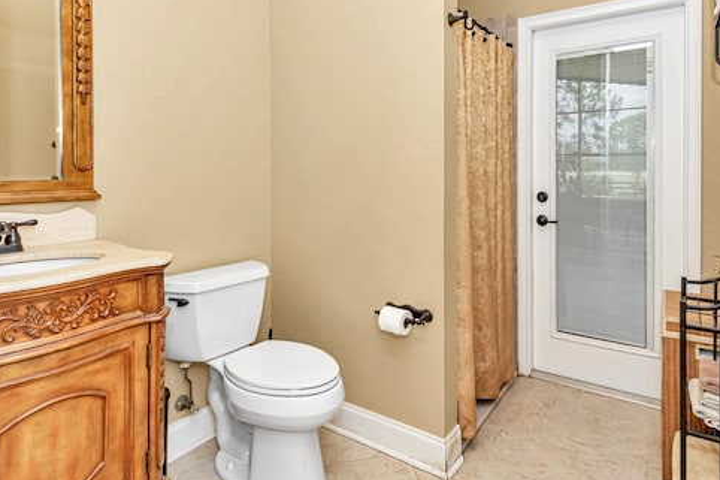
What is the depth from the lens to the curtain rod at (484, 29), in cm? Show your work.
Opposite edges: (446, 17), (513, 45)
True size across the view ≈ 27.7 cm
Apparent size = √((513 − 446)² + (45 − 17)²) = 73 px
Focal length ≈ 500 px
Distance from the camera = focal length × true size / apparent size = 500 × 27.7 / 73 = 189.7 cm
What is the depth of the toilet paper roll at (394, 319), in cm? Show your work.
Opposite edges: (376, 317), (412, 317)
True size across the view ≈ 13.7 cm
Apparent size = 412 − 376 = 36 px
Distance from the camera = focal length × true size / apparent size = 500 × 13.7 / 36 = 190.3 cm
